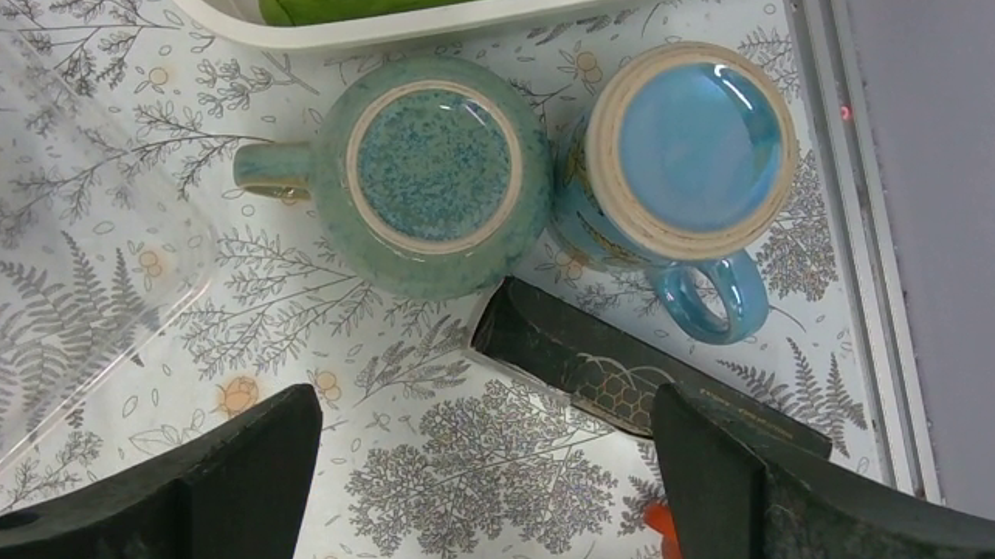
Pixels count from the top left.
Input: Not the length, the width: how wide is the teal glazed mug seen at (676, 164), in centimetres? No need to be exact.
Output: 9 cm
